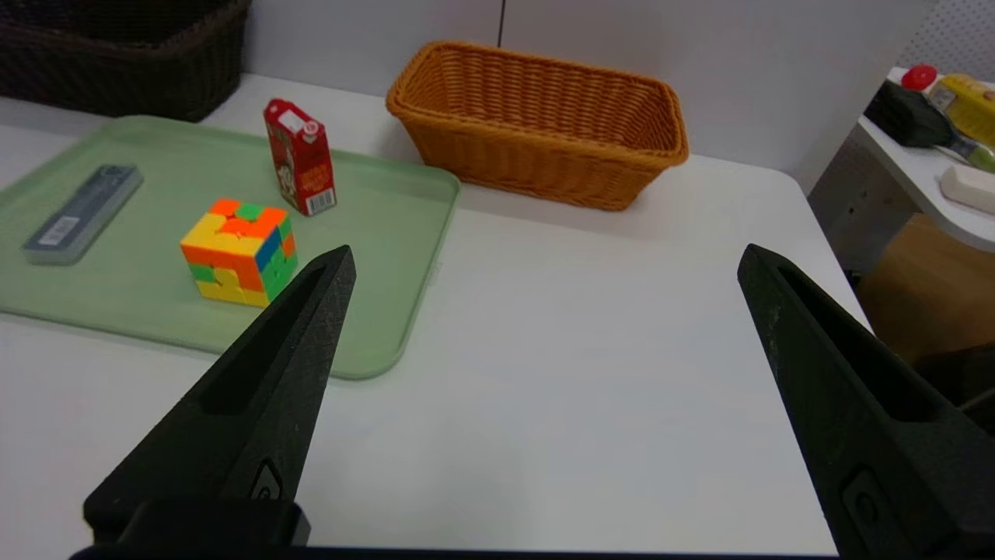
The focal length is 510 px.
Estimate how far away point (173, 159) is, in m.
0.506
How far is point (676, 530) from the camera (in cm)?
30.7
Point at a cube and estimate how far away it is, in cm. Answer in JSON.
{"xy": [240, 251], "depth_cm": 34.9}
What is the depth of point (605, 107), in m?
0.603
